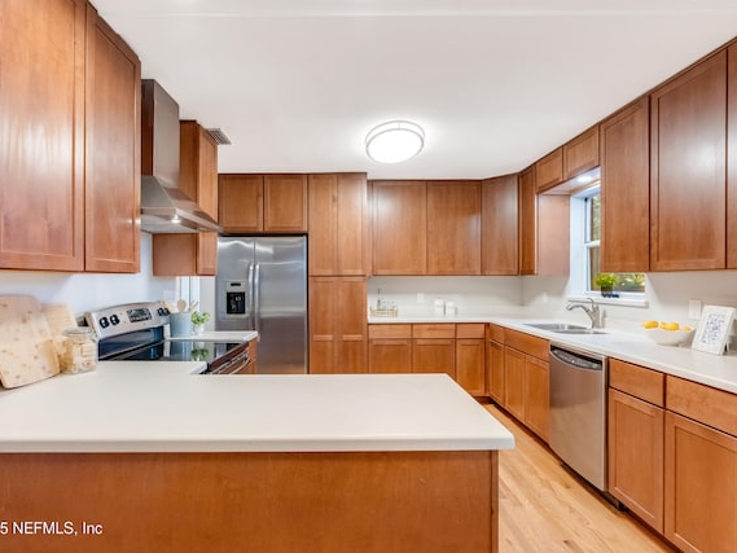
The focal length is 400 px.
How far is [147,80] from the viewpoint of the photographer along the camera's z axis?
2.02 m

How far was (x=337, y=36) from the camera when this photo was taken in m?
1.69

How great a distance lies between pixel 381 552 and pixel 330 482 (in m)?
0.22

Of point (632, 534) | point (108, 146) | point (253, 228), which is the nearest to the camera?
point (108, 146)

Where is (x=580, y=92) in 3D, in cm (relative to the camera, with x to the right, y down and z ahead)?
(118, -102, 217)

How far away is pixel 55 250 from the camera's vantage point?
52.8 inches

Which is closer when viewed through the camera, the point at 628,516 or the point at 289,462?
the point at 289,462

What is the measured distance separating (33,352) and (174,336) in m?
1.12

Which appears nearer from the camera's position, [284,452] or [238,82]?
[284,452]

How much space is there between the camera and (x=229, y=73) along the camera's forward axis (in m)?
1.97

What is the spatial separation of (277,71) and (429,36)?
757 millimetres

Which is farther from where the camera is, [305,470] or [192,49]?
[192,49]

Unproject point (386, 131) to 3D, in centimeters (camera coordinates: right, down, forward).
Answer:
(12, -93, 254)

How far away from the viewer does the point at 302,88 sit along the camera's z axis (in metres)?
2.13

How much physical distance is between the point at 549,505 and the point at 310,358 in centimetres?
231

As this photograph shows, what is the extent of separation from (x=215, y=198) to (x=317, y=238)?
3.82 ft

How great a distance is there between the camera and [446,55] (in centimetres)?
181

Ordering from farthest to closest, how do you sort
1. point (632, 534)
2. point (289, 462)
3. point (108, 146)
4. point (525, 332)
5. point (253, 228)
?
point (253, 228)
point (525, 332)
point (632, 534)
point (108, 146)
point (289, 462)

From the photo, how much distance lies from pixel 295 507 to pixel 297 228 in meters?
3.07

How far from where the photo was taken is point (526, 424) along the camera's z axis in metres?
3.18

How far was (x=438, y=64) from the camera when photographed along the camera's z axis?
6.18ft

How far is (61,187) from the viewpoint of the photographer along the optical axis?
1.36 metres

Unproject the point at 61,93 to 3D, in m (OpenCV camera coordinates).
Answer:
(-1.04, -0.62, 1.36)
